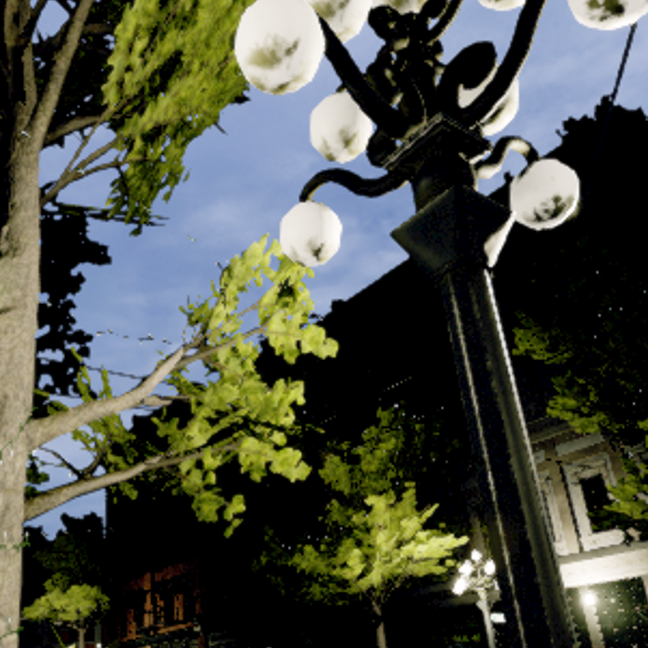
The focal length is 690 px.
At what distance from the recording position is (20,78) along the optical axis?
4.13m

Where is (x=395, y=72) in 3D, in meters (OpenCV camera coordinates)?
(0.21, -0.78, 2.35)

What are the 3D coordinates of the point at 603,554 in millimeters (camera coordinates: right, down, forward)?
(6535, 5530, 16389)

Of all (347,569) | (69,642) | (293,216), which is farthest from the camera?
(69,642)

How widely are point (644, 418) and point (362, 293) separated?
13.3 m

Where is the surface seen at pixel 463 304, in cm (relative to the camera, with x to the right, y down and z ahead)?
(39, -4, 204)

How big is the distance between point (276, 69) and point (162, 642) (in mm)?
32951

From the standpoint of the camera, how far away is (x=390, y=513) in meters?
16.0

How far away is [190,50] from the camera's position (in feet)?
15.5

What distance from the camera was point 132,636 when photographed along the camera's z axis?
3281 cm

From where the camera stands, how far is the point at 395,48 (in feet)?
8.34

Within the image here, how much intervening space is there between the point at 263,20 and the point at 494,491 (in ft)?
4.47

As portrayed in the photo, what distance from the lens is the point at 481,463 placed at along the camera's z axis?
72.9 inches

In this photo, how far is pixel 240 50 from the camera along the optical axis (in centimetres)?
198

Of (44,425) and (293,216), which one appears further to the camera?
(44,425)

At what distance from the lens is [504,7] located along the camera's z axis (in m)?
2.34

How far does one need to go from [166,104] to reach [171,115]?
0.16m

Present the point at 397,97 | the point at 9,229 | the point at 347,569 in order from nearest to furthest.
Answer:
the point at 397,97 → the point at 9,229 → the point at 347,569

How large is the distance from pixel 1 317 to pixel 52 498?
1003 mm

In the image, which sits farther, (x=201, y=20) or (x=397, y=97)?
(x=201, y=20)

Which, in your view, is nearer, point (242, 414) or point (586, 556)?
point (242, 414)

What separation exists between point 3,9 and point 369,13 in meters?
3.00

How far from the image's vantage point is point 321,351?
16.9ft
